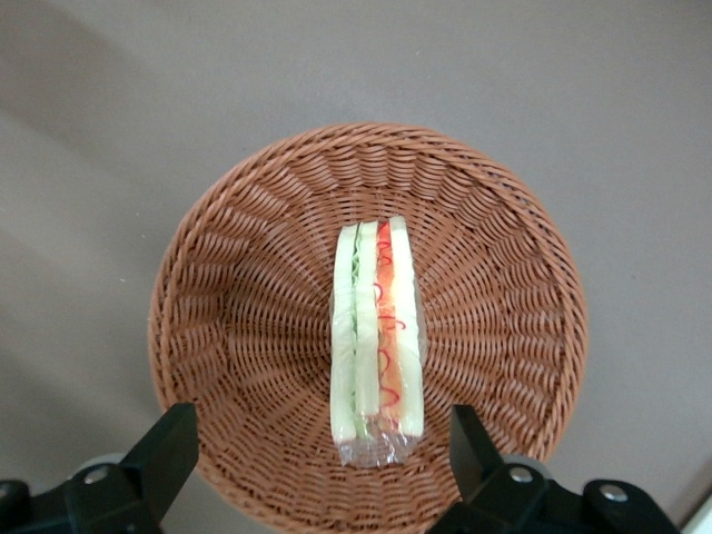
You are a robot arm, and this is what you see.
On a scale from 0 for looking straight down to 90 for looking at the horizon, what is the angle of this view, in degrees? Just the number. 5
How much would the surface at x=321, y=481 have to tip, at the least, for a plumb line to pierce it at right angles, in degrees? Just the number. 51
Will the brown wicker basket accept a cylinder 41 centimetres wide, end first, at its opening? nope
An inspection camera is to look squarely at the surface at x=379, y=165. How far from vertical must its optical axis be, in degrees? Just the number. 62
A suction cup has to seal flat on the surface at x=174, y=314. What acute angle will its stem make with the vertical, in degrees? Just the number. 62
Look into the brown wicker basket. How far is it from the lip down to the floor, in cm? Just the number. 5
